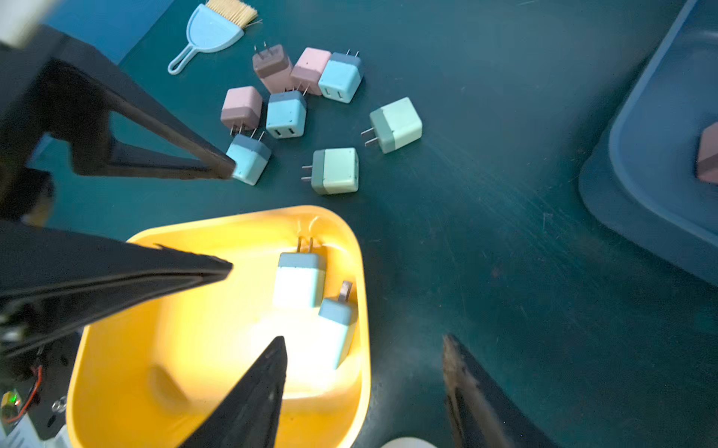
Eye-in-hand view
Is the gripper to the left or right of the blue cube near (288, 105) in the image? right
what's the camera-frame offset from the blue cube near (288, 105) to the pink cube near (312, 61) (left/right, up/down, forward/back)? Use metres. right 0.027 m, up 0.056 m and forward 0.014 m
